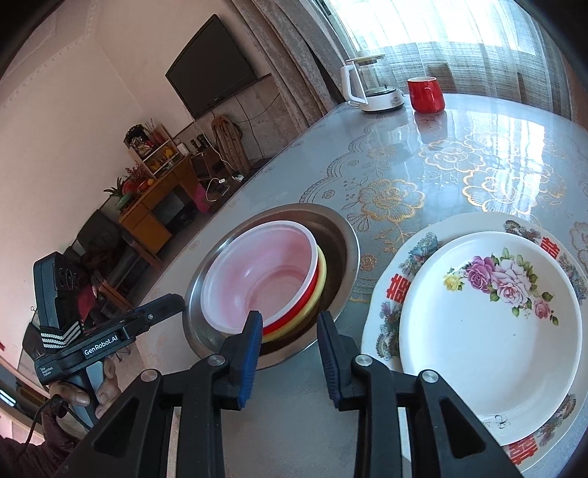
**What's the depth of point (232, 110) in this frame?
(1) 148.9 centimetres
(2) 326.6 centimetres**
(1)

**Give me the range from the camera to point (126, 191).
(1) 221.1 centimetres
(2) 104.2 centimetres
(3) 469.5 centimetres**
(1)

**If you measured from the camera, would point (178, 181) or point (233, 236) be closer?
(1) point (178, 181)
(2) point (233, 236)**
(2)

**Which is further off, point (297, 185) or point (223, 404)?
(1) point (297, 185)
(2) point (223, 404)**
(1)

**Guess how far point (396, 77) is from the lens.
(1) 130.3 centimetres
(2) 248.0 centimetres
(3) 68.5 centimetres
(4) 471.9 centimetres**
(3)

